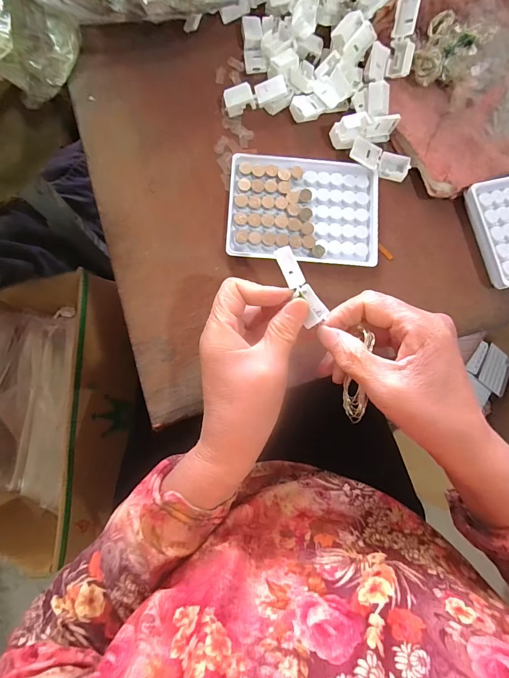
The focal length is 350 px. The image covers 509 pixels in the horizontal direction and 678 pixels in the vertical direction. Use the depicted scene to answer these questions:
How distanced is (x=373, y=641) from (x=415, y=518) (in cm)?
13.4

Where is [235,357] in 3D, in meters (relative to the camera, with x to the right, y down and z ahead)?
(-0.011, 0.011, 0.216)

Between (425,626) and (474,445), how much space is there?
98 mm

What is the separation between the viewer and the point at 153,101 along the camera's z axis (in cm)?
33.0

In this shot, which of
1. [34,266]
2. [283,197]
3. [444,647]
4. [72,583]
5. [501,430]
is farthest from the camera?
[501,430]

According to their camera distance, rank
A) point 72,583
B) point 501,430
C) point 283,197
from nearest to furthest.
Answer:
point 72,583 → point 283,197 → point 501,430

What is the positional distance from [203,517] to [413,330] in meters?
0.175

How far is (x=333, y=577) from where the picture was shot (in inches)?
8.83

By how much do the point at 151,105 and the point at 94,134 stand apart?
2.35 inches

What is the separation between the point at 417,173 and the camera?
1.046ft

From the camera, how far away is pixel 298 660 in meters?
0.167

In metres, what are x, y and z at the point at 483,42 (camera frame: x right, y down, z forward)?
(0.212, -0.275, 0.327)

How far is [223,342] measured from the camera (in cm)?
21.7

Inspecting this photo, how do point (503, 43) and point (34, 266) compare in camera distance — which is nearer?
point (503, 43)

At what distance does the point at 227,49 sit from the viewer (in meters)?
0.336

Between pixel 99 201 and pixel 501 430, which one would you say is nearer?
pixel 99 201

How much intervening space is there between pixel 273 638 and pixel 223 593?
0.034m

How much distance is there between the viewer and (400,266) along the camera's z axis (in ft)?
1.021

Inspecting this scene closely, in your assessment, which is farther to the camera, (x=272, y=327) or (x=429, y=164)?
(x=429, y=164)

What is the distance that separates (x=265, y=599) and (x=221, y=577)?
2.8 cm

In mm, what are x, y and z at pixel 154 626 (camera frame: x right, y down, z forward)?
(-56, 162, 199)

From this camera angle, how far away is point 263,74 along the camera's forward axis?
0.329 meters

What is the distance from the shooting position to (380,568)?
0.218 m
